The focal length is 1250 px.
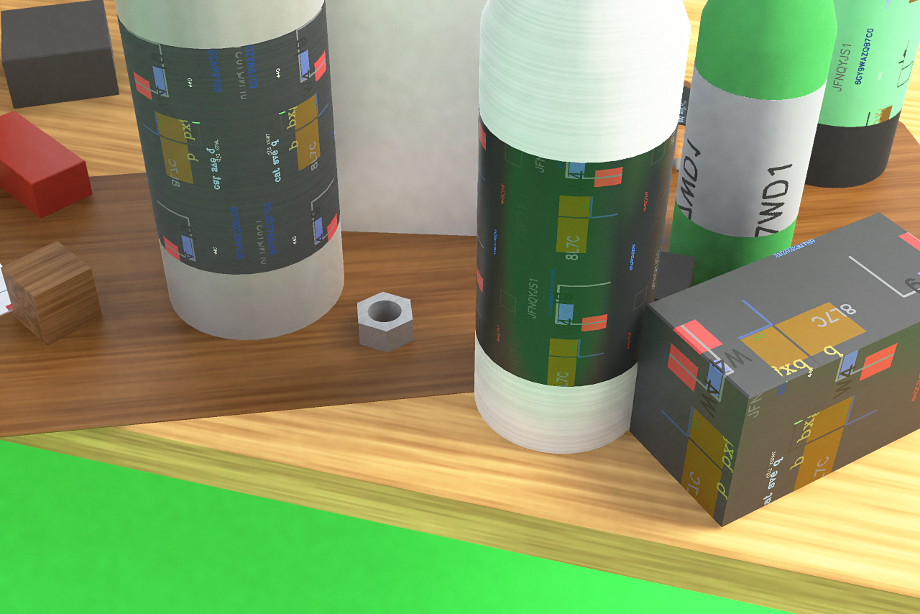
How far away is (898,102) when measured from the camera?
2.232 feet

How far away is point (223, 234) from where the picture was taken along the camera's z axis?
1.838ft

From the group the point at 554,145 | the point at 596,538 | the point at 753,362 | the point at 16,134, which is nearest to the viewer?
the point at 554,145

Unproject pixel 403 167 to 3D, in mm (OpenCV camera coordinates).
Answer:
(-29, -71, 641)

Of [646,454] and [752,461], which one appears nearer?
[752,461]

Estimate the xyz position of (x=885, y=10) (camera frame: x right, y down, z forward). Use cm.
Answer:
(21.5, -15.0, 63.3)

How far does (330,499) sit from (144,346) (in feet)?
0.406

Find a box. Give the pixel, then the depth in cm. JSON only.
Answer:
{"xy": [57, 53], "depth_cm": 75.0}

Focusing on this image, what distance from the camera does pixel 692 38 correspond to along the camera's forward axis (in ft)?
2.752

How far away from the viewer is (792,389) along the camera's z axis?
47.7 centimetres

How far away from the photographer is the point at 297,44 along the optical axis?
1.702 ft

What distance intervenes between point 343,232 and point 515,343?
0.608ft

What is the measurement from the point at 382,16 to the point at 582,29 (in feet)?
0.618

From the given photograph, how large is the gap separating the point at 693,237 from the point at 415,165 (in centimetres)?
14.5

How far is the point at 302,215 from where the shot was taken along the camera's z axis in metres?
0.569

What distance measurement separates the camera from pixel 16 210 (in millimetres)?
682

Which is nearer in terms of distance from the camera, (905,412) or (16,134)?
(905,412)

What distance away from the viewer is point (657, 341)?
1.667 ft
